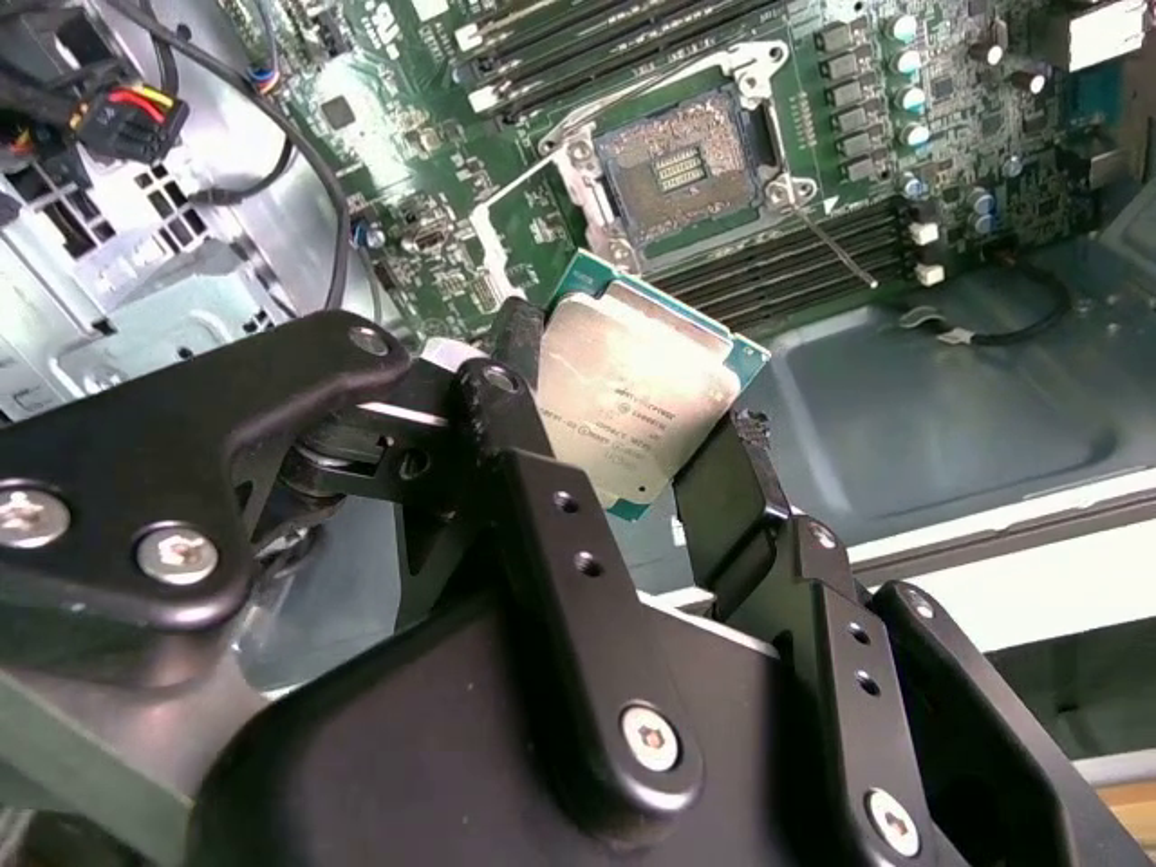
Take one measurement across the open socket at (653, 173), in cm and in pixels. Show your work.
Actual span ≈ 8.6 cm
Edges: (577, 204), (777, 125)
Span in pixels = sqrt((777 - 577)^2 + (204 - 125)^2) = 215 px
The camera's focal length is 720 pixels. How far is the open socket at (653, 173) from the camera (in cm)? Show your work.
Distance = focal length * actual span / span in pixels = 720 * 8.6 / 215 = 28.8 cm
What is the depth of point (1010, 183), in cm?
29.8
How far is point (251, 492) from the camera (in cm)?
8.7
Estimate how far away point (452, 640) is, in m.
0.07
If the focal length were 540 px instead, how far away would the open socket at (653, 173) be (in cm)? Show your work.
Distance = focal length * actual span / span in pixels = 540 * 8.6 / 215 = 21.6 cm
